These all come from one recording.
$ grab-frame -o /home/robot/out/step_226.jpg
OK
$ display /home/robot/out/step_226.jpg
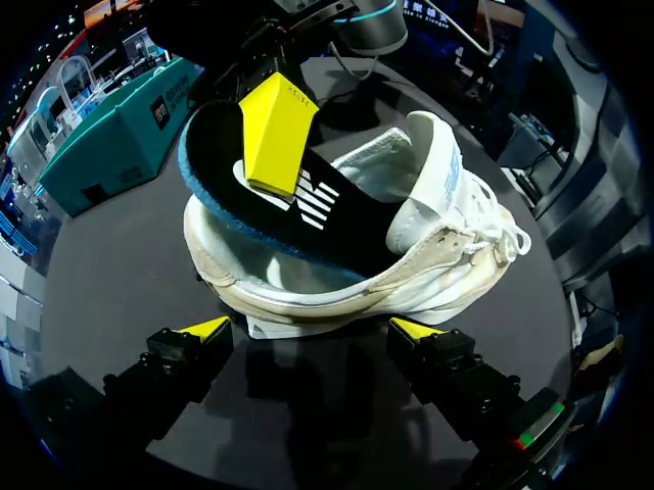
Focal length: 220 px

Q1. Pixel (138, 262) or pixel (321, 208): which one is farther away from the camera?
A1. pixel (138, 262)

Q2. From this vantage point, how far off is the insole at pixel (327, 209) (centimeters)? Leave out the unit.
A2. 8.8

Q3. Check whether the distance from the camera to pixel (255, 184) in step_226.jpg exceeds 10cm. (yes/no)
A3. No

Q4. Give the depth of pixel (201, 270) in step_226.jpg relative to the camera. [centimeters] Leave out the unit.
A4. 8.7

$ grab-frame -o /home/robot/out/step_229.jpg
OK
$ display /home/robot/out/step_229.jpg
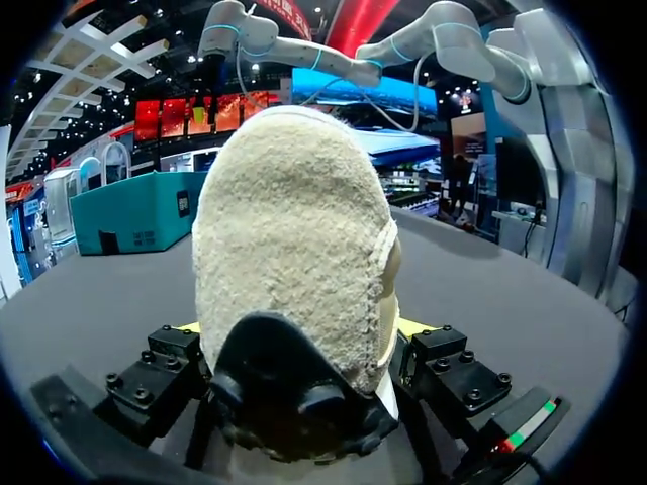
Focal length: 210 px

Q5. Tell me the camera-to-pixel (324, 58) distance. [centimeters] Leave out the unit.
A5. 47.8

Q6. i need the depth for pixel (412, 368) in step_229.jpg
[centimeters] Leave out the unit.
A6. 6.7

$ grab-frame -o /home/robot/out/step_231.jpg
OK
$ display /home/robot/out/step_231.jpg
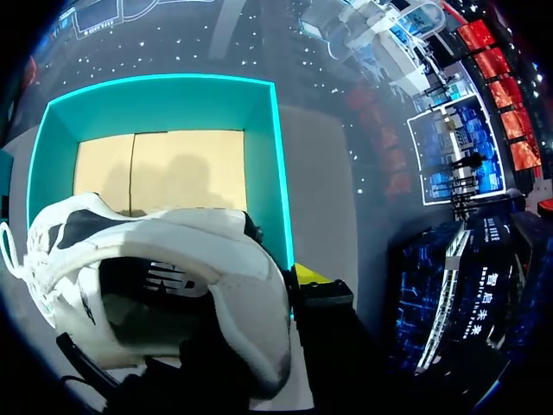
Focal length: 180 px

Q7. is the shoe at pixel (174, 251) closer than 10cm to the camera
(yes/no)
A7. Yes

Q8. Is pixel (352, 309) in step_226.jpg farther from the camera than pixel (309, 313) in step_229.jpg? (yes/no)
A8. Yes

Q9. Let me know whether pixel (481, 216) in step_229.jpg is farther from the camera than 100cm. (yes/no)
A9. Yes

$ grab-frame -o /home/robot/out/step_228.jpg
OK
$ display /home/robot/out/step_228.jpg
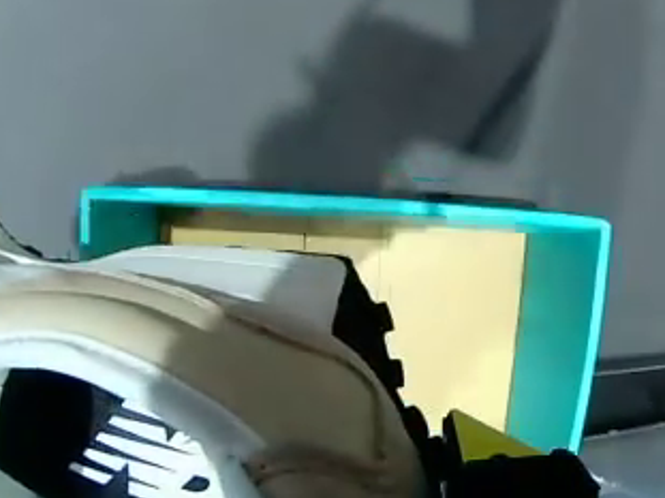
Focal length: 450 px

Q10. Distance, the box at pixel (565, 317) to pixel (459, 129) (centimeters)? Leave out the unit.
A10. 20.2

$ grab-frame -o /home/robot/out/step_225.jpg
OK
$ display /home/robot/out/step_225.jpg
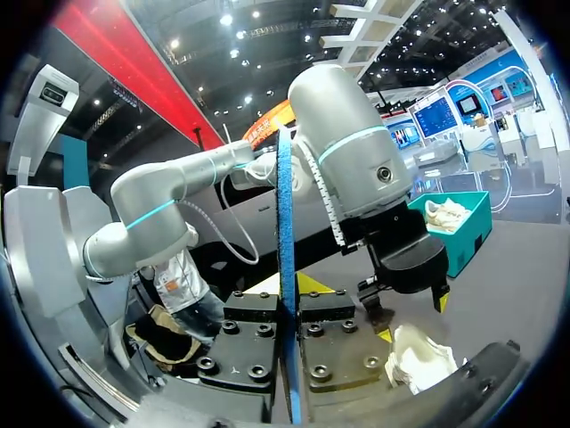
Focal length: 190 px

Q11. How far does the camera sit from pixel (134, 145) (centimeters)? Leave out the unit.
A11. 474.7

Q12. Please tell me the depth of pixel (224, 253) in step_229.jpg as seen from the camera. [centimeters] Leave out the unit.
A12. 5.3

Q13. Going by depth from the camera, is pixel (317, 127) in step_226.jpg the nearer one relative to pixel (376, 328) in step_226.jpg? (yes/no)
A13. No

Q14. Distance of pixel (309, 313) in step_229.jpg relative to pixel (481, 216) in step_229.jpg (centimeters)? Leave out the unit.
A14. 294.3

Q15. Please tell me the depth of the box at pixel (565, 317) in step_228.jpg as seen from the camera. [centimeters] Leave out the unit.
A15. 33.1

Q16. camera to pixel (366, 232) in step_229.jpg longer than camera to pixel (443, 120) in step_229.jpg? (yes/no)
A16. No

